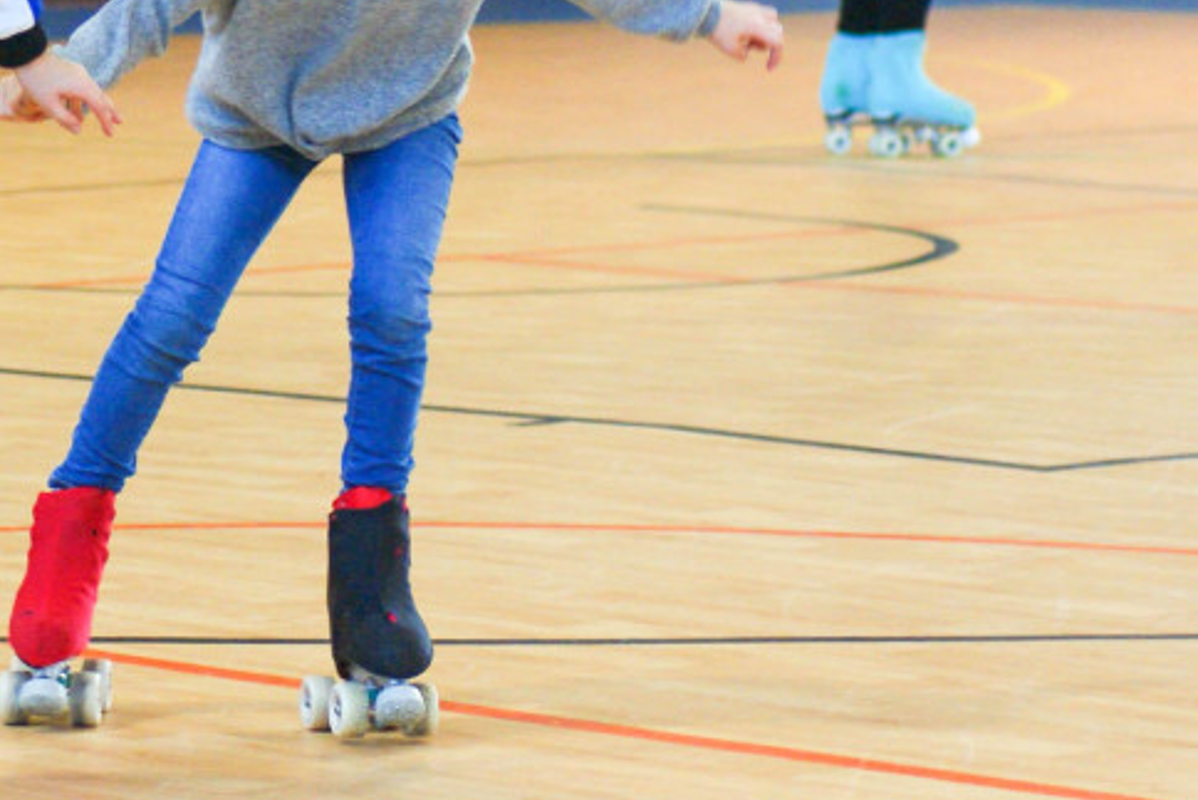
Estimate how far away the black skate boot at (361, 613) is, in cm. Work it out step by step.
Edges: (359, 487), (359, 738)
Physical span ≈ 21.8 cm
Apparent span = 738 − 487 = 251 px
Focal length ≈ 6670 px
Distance = focal length × physical span ÷ apparent span = 6670 × 21.8 ÷ 251 = 579.3 cm
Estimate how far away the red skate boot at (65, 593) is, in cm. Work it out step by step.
Edges: (60, 489), (52, 724)
Physical span ≈ 20.8 cm
Apparent span = √((60 − 52)² + (724 − 489)²) = 235 px
Distance = focal length × physical span ÷ apparent span = 6670 × 20.8 ÷ 235 = 590.4 cm
